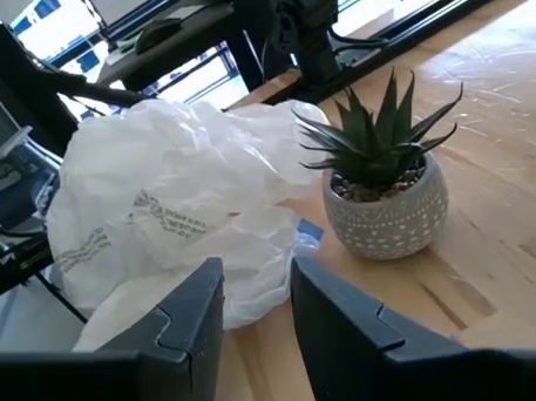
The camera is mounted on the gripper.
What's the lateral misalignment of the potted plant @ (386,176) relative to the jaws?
Looks like 0.104 m to the right.

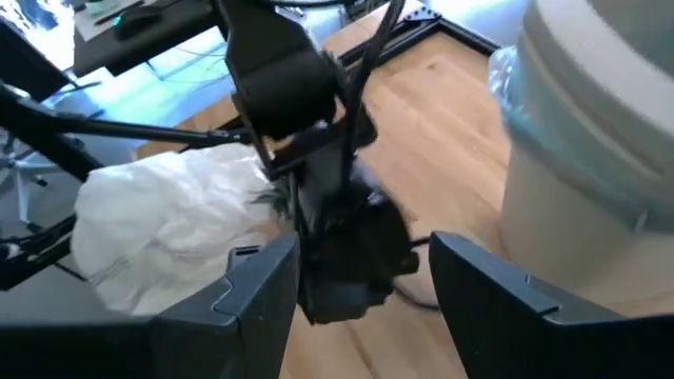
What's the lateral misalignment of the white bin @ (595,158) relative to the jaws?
Looks like 0.137 m to the right.

